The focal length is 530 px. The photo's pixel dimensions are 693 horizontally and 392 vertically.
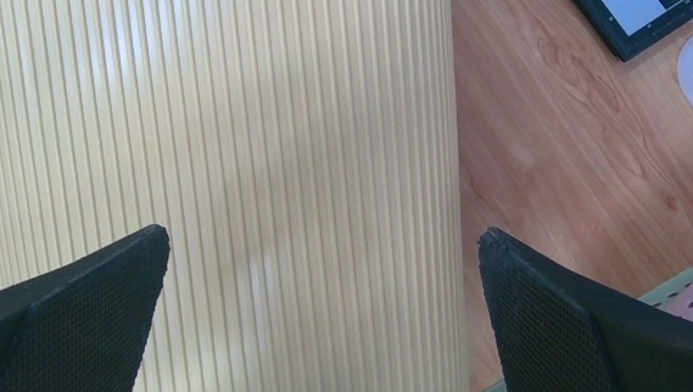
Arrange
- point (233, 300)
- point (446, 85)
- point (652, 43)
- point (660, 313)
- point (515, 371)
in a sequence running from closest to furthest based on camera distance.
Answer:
point (660, 313) < point (515, 371) < point (233, 300) < point (446, 85) < point (652, 43)

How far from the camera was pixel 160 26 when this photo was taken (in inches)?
7.01

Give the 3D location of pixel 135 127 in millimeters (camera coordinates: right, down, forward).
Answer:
(-74, -24, 183)

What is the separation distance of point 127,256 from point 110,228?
0.072 metres

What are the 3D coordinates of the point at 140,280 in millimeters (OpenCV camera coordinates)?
(-52, 21, 132)

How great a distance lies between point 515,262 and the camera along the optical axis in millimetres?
121

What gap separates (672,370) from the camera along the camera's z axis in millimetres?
64

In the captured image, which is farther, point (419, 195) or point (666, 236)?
point (666, 236)

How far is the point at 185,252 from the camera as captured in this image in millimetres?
186

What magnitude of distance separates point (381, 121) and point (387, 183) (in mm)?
23

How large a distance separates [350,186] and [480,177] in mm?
236

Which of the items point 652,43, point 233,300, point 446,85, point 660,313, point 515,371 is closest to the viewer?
point 660,313

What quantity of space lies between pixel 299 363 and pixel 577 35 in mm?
351

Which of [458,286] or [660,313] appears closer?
[660,313]

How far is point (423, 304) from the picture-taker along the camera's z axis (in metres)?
0.199

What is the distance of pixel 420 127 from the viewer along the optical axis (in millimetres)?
201

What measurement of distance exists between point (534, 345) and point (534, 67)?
343 mm

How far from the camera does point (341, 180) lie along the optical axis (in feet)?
0.615

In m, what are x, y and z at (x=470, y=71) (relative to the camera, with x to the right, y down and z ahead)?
(0.097, -0.098, 0.407)

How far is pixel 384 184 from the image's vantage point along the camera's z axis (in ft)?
0.627

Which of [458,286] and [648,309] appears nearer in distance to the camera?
[648,309]

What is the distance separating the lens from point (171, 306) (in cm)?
18.8

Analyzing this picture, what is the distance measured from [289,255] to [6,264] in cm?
11.4
